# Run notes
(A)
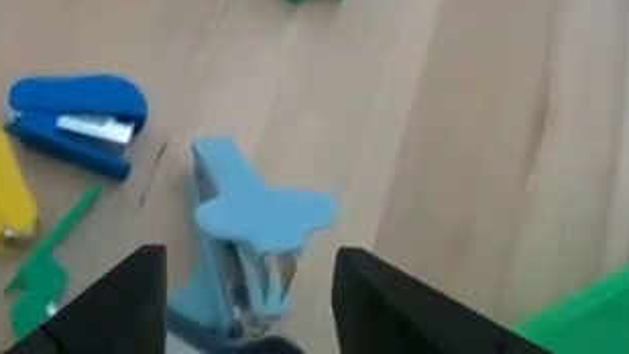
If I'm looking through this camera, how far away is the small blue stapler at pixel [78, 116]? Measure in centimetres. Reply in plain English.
The z-distance from the camera to the small blue stapler at pixel [78, 116] is 17.8 cm.
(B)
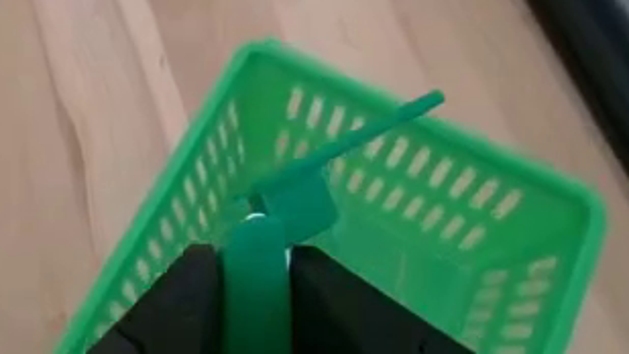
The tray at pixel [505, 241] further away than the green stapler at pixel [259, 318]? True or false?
true
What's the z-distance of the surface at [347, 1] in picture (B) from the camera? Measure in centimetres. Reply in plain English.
Looking through the camera, the surface at [347, 1] in picture (B) is about 27.6 cm away.
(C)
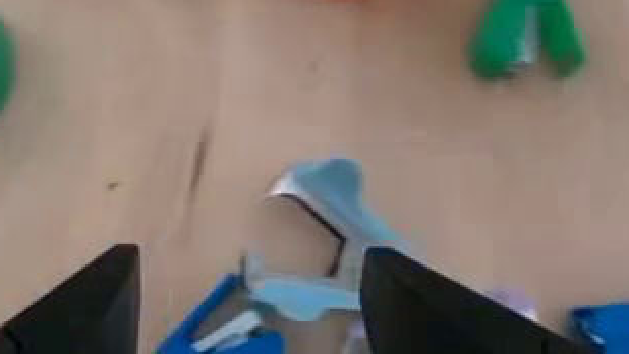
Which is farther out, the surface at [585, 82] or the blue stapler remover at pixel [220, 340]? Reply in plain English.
Checking the surface at [585, 82] against the blue stapler remover at pixel [220, 340], the farther from the camera turns out to be the surface at [585, 82].
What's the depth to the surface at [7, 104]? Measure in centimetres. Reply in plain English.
The surface at [7, 104] is at a depth of 22.2 cm.
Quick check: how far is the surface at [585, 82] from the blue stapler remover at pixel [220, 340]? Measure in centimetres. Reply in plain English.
The straight-line distance between the surface at [585, 82] and the blue stapler remover at pixel [220, 340] is 15.1 cm.
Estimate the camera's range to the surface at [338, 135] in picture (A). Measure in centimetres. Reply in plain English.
In camera coordinates, the surface at [338, 135] in picture (A) has a depth of 22.6 cm.
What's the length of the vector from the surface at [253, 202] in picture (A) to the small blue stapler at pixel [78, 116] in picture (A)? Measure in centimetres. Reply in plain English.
The estimated distance from the small blue stapler at pixel [78, 116] in picture (A) to the surface at [253, 202] in picture (A) is 5.7 cm.
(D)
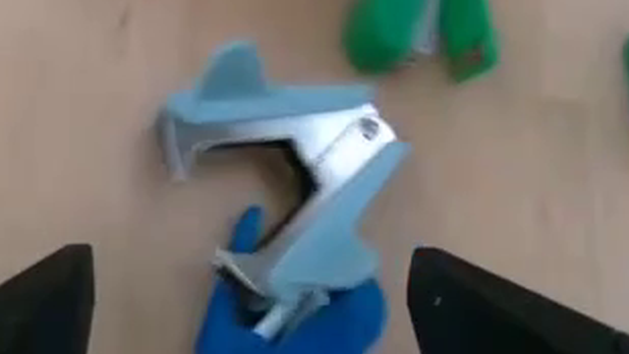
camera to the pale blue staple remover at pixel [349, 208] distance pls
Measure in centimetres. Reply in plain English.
Seen from the camera, the pale blue staple remover at pixel [349, 208] lies at a depth of 14.1 cm.
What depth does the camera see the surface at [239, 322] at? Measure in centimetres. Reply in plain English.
The distance from the camera to the surface at [239, 322] comes out to 13.7 cm.
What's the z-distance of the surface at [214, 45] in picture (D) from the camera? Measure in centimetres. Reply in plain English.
From the lens, the surface at [214, 45] in picture (D) is about 15.4 cm away.
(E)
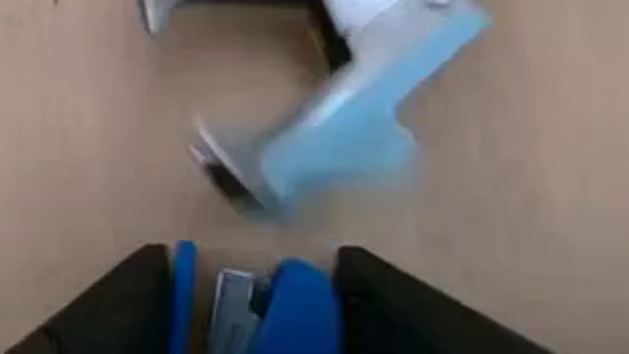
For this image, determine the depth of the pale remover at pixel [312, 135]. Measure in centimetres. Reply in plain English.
The pale remover at pixel [312, 135] has a depth from the camera of 9.3 cm.
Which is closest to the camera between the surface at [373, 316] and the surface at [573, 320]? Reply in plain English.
Of the surface at [373, 316] and the surface at [573, 320], the camera is closer to the surface at [373, 316].
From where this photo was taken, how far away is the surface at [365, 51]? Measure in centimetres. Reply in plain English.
Along the camera's viewing axis, the surface at [365, 51] is 9.7 cm out.
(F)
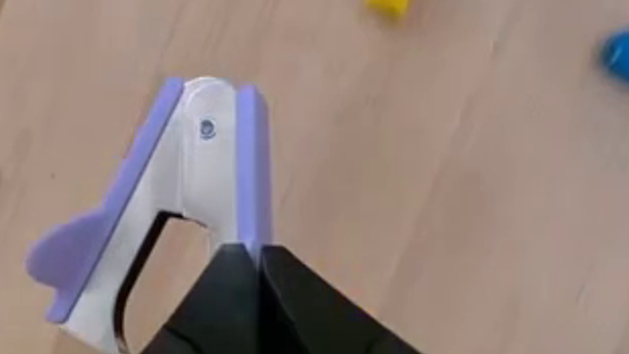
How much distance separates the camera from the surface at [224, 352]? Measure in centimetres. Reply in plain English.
The depth of the surface at [224, 352] is 6.9 cm.
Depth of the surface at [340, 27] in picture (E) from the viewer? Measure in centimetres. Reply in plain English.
The surface at [340, 27] in picture (E) sits 10.0 cm from the camera.
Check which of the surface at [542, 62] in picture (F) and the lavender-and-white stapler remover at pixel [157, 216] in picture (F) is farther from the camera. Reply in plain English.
Measured from the camera, the farther of the surface at [542, 62] in picture (F) and the lavender-and-white stapler remover at pixel [157, 216] in picture (F) is the surface at [542, 62] in picture (F).
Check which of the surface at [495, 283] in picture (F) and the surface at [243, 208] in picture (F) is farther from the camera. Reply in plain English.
Between the surface at [243, 208] in picture (F) and the surface at [495, 283] in picture (F), the one that lies farther from the camera is the surface at [495, 283] in picture (F).
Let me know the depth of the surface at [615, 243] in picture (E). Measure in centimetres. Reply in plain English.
The depth at the surface at [615, 243] in picture (E) is 11.7 cm.
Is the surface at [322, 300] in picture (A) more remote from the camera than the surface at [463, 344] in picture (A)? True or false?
true
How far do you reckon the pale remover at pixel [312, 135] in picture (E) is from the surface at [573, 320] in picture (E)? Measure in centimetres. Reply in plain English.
Going straight from the pale remover at pixel [312, 135] in picture (E) to the surface at [573, 320] in picture (E) covers 5.5 cm.
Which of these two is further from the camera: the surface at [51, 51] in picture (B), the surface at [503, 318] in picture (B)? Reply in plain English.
As for the surface at [51, 51] in picture (B) and the surface at [503, 318] in picture (B), the farther away is the surface at [51, 51] in picture (B).
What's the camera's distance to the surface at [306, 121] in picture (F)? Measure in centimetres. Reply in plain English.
The depth of the surface at [306, 121] in picture (F) is 31.2 cm.
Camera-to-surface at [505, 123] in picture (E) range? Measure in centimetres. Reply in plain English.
The camera sees the surface at [505, 123] in picture (E) at a depth of 11.7 cm.
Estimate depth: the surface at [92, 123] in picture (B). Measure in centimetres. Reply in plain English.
Relative to the camera, the surface at [92, 123] in picture (B) sits at a depth of 24.3 cm.
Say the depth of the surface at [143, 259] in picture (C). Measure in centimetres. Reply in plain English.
The distance from the camera to the surface at [143, 259] in picture (C) is 21.3 cm.
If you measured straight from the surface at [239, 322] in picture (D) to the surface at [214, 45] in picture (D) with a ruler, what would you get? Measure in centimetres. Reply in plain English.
Taking depth into account, the surface at [239, 322] in picture (D) and the surface at [214, 45] in picture (D) are 6.4 cm apart.
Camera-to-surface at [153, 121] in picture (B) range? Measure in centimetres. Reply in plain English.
The surface at [153, 121] in picture (B) has a depth from the camera of 24.7 cm.
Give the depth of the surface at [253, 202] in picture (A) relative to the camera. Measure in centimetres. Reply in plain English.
From the lens, the surface at [253, 202] in picture (A) is about 16.5 cm away.
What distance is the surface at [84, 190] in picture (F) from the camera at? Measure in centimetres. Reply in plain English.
The camera is separated from the surface at [84, 190] in picture (F) by 32.4 cm.
